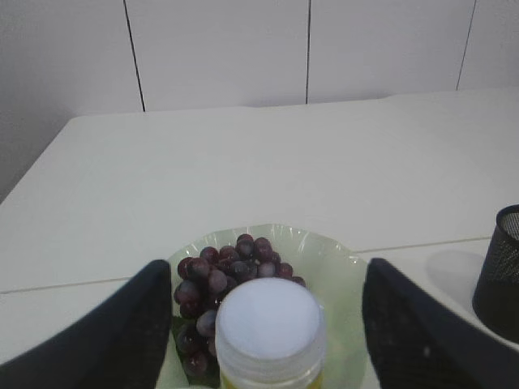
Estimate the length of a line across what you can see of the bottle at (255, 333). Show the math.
Real size ≈ 3.9 cm
Edges: (216, 333), (325, 333)
Size in the image = 325 − 216 = 109 px
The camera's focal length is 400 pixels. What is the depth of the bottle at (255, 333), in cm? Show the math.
Depth = focal length × real size / size in the image = 400 × 3.9 / 109 = 14.3 cm
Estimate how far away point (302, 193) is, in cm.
60.1
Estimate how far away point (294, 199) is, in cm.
58.5
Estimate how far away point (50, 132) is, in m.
0.936
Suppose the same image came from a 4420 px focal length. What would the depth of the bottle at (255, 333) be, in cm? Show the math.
Depth = focal length × real size / size in the image = 4420 × 3.9 / 109 = 158.1 cm
